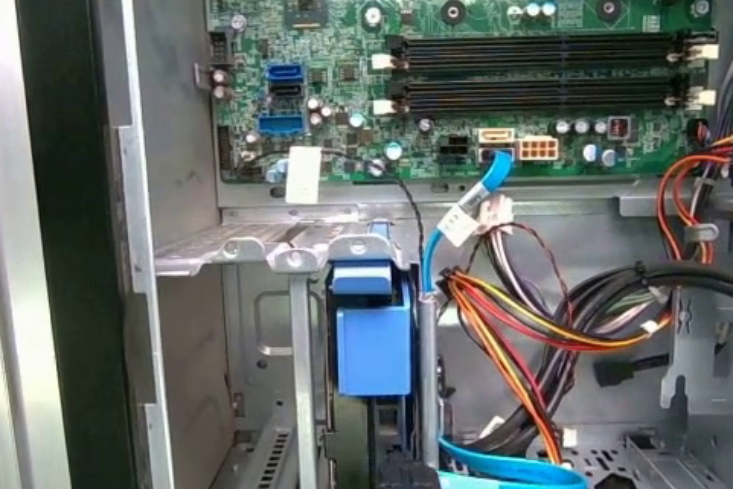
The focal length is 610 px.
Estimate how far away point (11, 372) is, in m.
0.35
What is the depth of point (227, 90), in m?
0.30
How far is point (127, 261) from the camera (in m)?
0.16
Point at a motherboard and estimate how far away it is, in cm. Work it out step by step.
Position in the image: (416, 31)
Edge pixels: (209, 35), (712, 26)
Size in pixels = √((712 - 209)² + (35 - 26)²) = 503 px
True size ≈ 24.3 cm
Distance = focal length × true size / size in pixels = 610 × 24.3 / 503 = 29.5 cm
